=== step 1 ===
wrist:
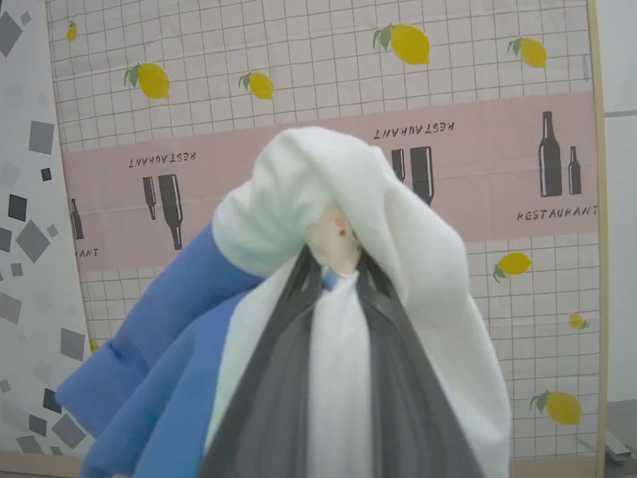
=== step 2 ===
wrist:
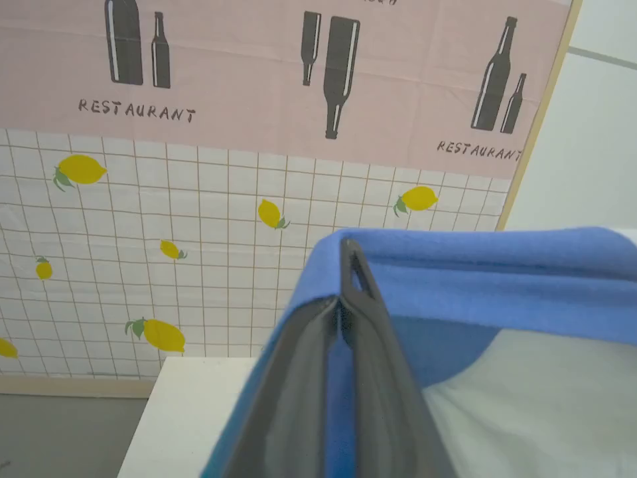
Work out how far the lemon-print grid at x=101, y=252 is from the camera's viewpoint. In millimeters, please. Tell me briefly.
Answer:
621 millimetres from the camera.
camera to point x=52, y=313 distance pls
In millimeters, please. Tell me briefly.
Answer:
669 millimetres from the camera.
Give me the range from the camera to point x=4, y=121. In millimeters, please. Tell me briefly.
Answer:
About 500 millimetres.
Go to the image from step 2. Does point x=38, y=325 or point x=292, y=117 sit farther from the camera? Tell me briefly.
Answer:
The farther one is point x=38, y=325.
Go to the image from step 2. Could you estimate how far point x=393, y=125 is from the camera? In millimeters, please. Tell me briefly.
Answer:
Roughly 578 millimetres from the viewpoint.
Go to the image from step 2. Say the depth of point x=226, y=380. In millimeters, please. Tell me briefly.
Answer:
Point x=226, y=380 sits about 718 millimetres away.
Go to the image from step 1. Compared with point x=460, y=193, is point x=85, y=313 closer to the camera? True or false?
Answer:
False.
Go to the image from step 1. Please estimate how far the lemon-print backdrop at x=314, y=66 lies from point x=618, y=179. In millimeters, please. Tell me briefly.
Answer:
855 millimetres
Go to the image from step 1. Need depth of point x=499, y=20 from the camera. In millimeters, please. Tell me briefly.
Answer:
Around 680 millimetres.
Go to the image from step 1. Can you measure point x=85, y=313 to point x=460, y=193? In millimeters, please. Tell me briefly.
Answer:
roughly 994 millimetres
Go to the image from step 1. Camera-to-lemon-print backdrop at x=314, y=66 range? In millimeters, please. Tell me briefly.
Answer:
Approximately 728 millimetres.
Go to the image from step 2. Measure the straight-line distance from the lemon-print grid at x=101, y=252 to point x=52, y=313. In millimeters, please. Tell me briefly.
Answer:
Approximately 192 millimetres.
